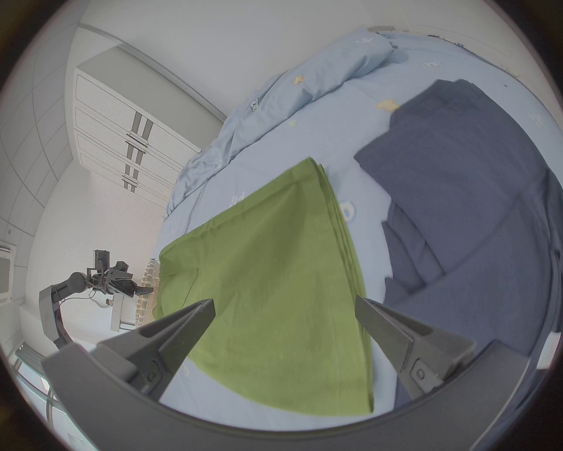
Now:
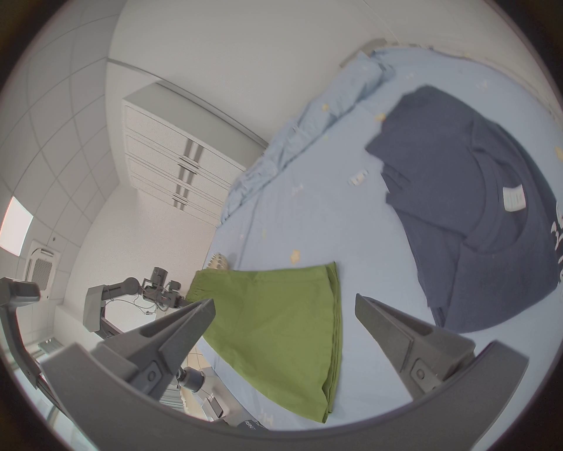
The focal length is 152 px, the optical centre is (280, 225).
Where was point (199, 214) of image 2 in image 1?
[151, 197]
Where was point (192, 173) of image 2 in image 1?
[140, 152]
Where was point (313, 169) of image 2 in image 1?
[262, 173]
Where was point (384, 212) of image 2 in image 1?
hidden
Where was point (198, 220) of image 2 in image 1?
[151, 204]
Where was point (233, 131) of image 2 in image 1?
[193, 105]
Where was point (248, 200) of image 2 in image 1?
[191, 194]
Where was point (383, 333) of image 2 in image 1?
on the gripper
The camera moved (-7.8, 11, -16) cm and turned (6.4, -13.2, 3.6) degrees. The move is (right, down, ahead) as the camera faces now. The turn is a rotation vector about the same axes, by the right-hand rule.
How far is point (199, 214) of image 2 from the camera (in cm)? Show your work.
In image 1: (151, 197)
Lens distortion: too large to triangulate
Estimated depth ≈ 232.8 cm
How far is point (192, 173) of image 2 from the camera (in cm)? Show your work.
In image 1: (140, 152)
Lens distortion: too large to triangulate
Estimated depth ≈ 156.5 cm
